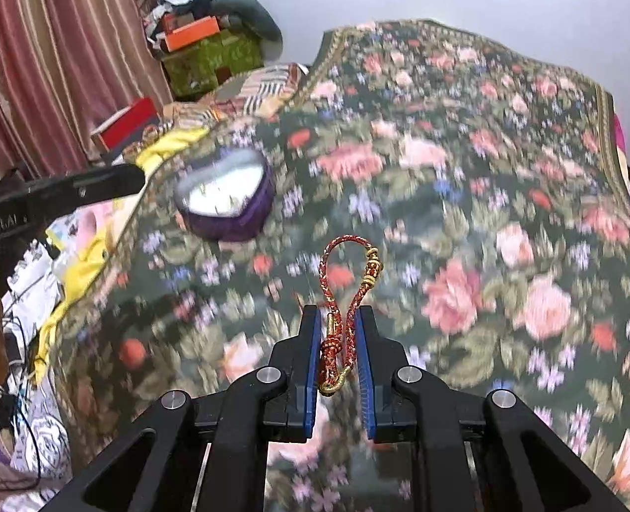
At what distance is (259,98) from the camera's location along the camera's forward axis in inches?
36.72

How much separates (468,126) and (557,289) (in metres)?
0.282

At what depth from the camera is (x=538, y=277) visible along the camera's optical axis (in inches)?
6.73

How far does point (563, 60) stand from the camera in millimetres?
798

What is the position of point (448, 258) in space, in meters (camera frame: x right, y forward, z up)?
(0.099, 0.215, -0.003)

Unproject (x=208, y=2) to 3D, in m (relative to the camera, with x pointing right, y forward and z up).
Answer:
(-0.554, 1.066, 1.239)

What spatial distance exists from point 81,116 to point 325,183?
1721mm

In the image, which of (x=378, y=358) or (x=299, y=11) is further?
(x=299, y=11)

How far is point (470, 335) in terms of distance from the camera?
17.6cm

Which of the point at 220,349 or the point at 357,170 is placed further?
the point at 357,170

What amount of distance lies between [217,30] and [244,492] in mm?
1662

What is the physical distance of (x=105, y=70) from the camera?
3.887ft

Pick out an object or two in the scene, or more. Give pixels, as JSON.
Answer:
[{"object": "red-and-gold cord bracelet", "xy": [347, 294]}]

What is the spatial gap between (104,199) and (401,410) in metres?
0.151

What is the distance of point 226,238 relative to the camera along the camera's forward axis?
26.3 centimetres

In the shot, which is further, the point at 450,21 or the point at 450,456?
the point at 450,21

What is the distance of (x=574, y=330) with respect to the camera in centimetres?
13.0

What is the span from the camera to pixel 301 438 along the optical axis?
0.215 ft
